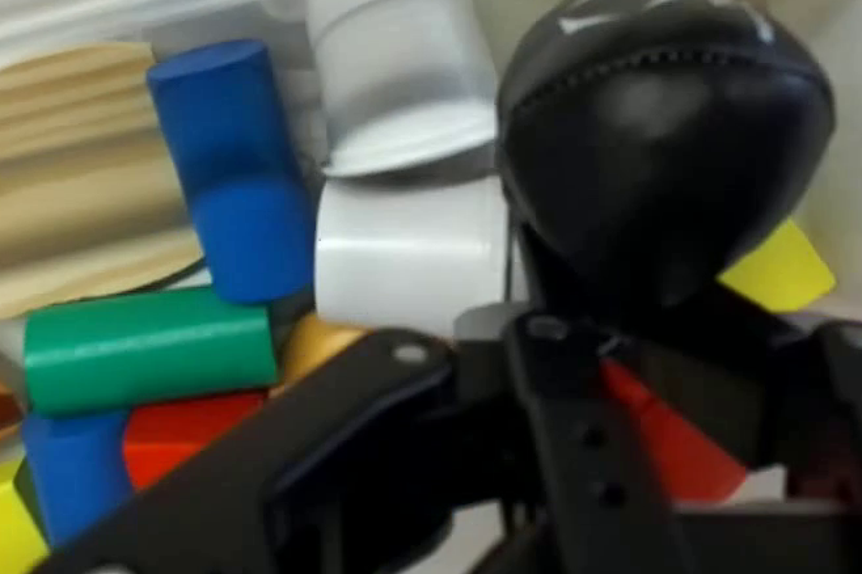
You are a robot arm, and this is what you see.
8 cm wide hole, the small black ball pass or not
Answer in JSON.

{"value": true}

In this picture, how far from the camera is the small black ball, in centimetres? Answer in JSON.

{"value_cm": 12.8}

